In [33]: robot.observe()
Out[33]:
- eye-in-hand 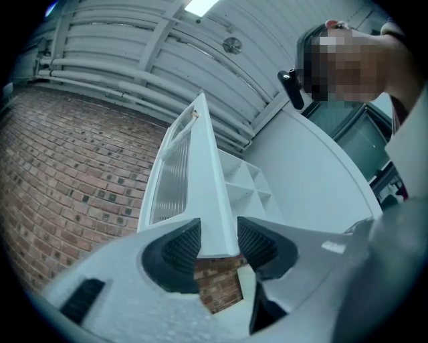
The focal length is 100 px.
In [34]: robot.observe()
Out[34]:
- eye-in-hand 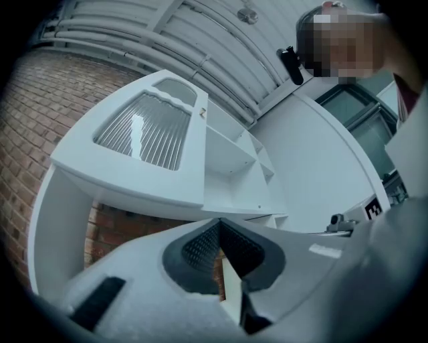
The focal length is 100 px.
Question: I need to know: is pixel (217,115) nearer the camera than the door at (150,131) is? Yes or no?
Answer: no

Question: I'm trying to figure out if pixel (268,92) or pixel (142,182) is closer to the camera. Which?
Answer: pixel (142,182)

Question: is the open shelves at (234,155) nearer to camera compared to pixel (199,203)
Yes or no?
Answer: no

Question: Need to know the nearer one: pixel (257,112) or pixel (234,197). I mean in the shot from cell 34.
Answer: pixel (234,197)

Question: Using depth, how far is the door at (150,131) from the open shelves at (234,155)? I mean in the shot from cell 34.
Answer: approx. 437mm

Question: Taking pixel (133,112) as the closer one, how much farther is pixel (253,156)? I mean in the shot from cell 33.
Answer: approx. 786mm

